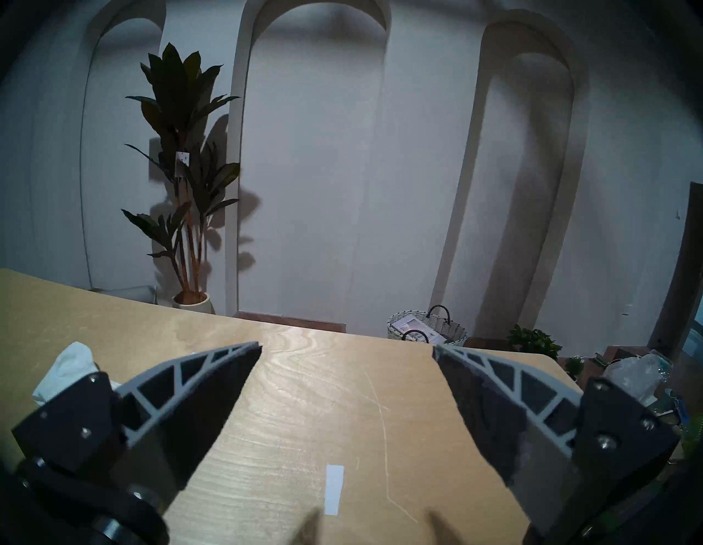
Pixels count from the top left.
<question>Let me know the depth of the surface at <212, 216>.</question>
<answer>153.0cm</answer>
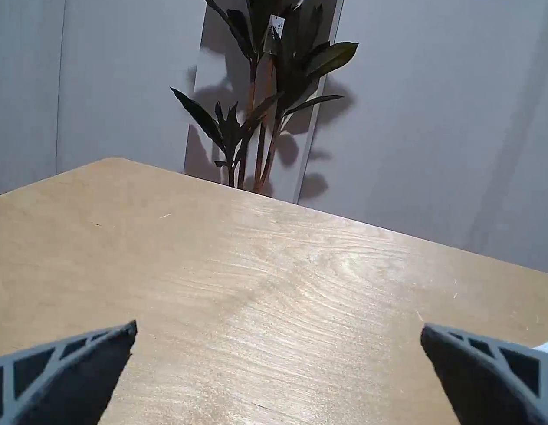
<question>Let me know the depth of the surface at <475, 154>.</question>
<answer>174.1cm</answer>
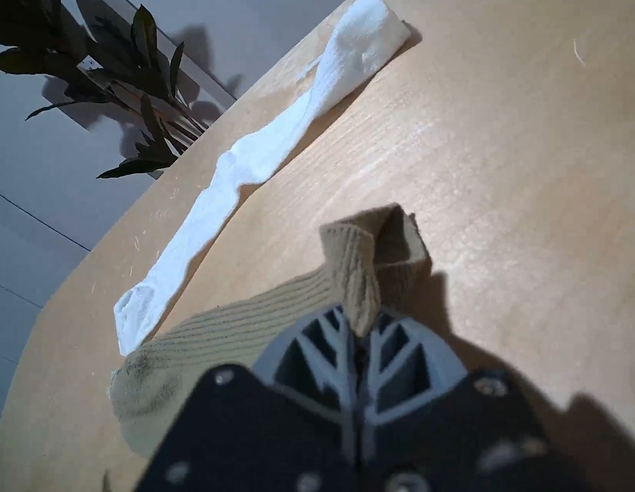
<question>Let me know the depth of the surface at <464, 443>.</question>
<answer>6.1cm</answer>
